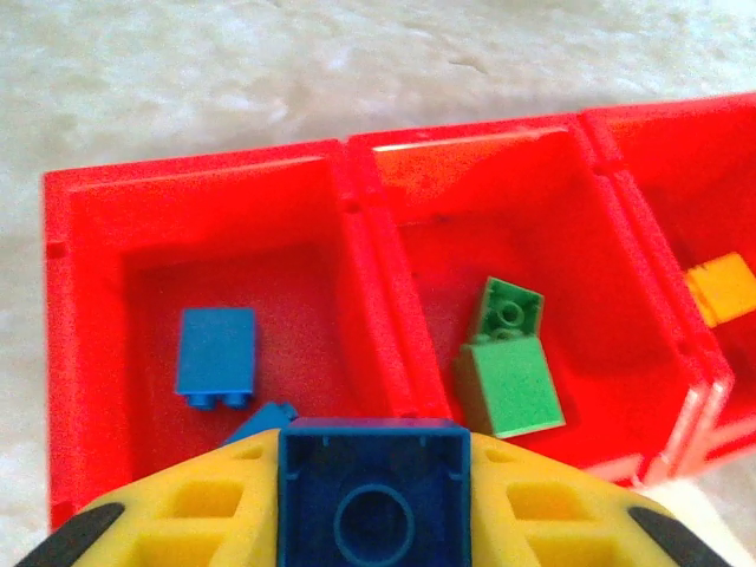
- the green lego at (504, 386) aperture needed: 42 millimeters
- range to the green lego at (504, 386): 197 millimeters
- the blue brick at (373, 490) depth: 74 millimeters
